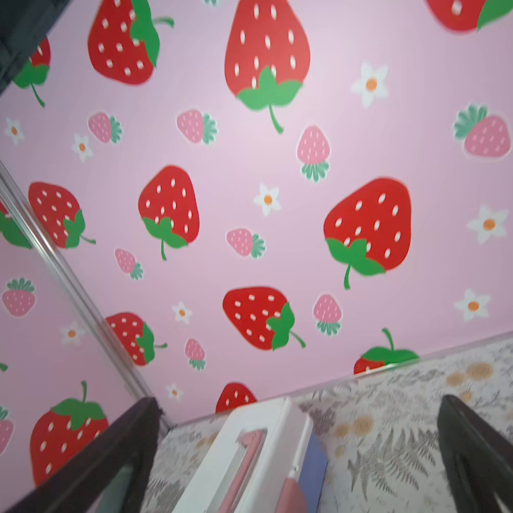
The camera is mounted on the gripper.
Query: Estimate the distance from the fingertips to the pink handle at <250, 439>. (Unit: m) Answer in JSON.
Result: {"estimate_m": 0.394}
